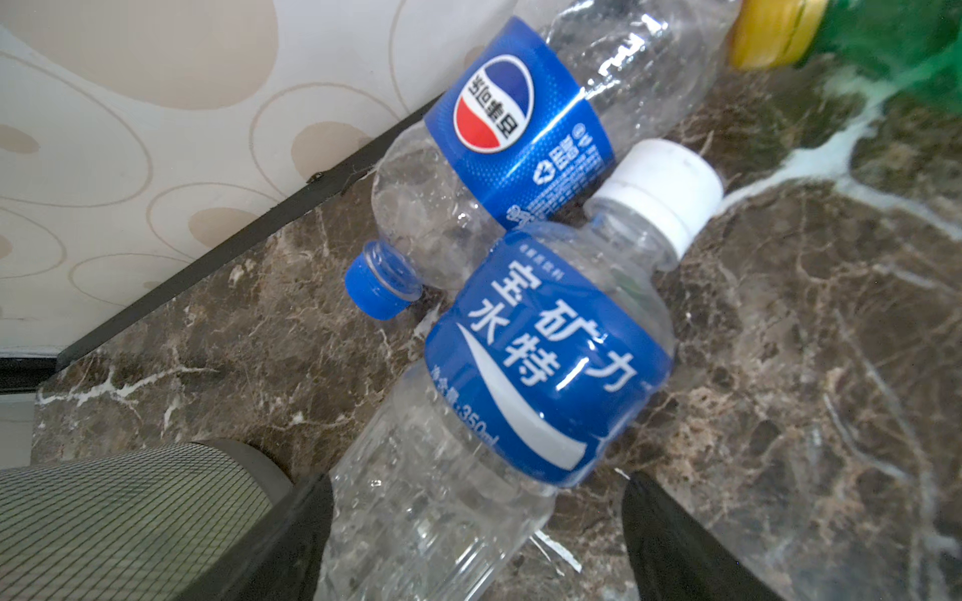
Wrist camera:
Of the two objects the Pepsi-labelled bottle at (562, 94) and the yellow cap at (776, 28), the farther one from the fingertips is the yellow cap.
The side of the image the green bottle at (863, 30) must move toward to reach the Pepsi-labelled bottle at (562, 94) is the left.
